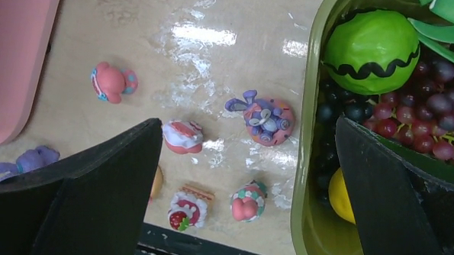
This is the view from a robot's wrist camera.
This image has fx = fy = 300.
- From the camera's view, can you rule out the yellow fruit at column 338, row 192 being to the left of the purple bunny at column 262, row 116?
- yes
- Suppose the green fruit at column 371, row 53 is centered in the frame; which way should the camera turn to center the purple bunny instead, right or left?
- left
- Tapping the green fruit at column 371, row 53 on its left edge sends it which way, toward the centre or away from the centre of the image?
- away from the centre
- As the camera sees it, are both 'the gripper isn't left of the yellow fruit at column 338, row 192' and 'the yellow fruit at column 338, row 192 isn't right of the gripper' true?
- no
